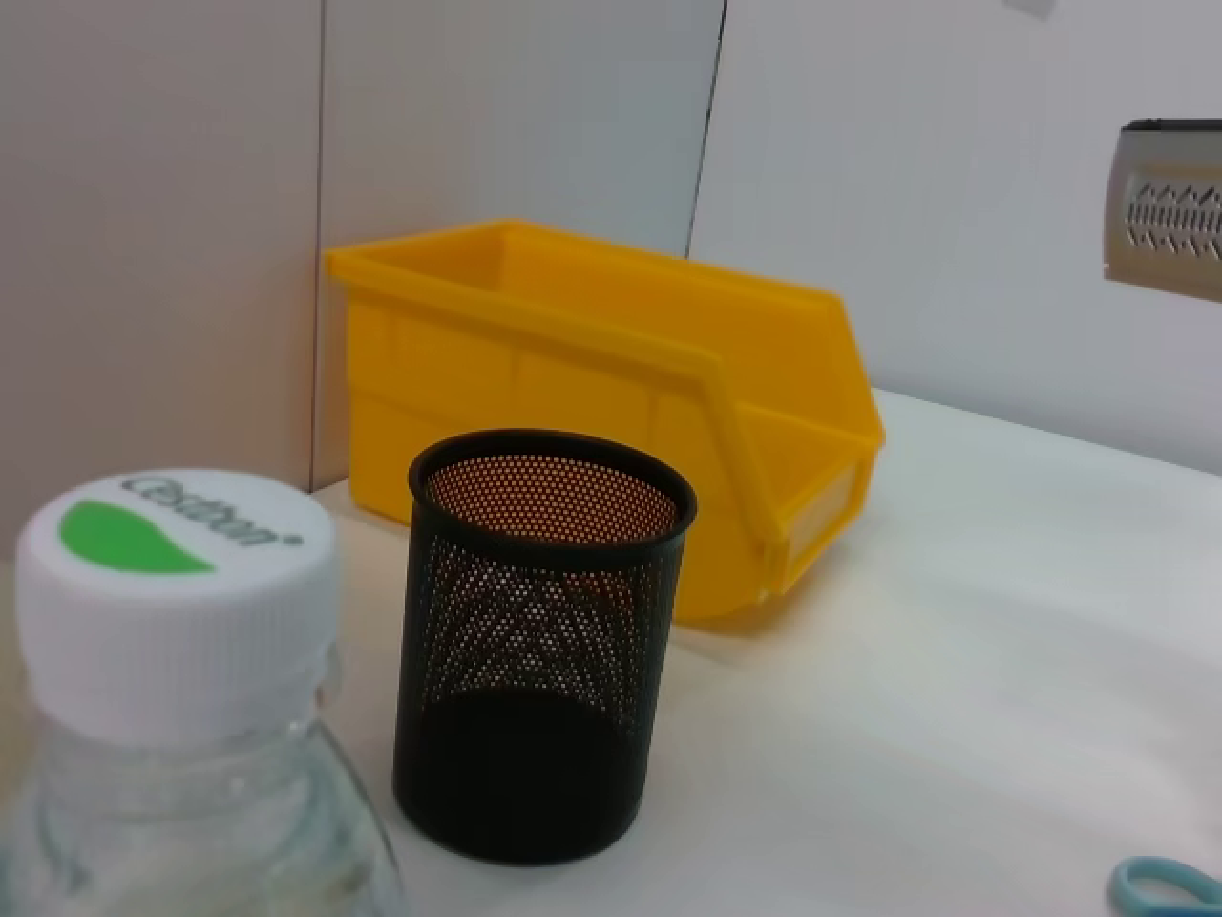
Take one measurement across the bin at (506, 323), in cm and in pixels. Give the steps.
Real size ≈ 23.5 cm
Edge pixels: (347, 363), (866, 483)
Size in the image = sqrt((866 - 347)^2 + (483 - 363)^2) = 533 px
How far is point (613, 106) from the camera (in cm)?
70.2
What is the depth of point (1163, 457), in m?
0.765
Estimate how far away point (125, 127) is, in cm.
40.3
